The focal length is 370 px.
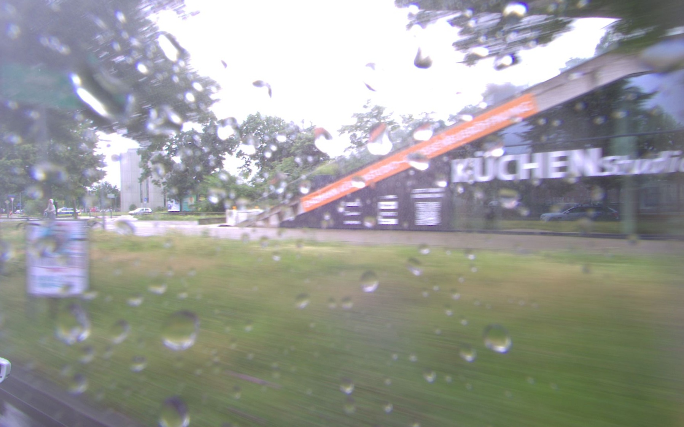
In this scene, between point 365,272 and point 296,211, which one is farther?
point 296,211

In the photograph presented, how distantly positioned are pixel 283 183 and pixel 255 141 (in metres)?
30.8

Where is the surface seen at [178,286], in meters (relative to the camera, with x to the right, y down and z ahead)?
(-2.62, 1.13, 5.97)

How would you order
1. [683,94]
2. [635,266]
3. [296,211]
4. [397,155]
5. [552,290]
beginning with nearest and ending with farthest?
[683,94] → [552,290] → [635,266] → [397,155] → [296,211]

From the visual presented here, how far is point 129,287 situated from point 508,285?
19.6ft

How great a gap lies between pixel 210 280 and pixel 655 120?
2605 cm

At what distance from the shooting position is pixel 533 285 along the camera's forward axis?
550 cm

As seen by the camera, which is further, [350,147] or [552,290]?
[350,147]

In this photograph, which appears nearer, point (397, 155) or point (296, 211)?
point (397, 155)

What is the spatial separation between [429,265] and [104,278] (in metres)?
5.63

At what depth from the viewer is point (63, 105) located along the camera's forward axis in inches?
179

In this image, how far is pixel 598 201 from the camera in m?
13.1

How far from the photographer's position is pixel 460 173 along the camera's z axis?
1562cm

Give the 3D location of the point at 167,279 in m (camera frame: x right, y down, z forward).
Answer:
(-2.88, 1.04, 6.15)

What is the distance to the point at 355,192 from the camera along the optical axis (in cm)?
1872

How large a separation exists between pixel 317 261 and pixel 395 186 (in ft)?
33.8

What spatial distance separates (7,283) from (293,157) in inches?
2015

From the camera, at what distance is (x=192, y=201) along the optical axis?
5846cm

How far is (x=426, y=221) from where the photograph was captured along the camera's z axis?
1667 cm

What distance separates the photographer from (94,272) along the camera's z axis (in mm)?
5705

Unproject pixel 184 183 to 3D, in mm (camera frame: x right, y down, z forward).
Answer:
(-24245, -4429, 57502)

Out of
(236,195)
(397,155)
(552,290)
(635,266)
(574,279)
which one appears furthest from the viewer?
(236,195)

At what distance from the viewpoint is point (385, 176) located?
17766 millimetres
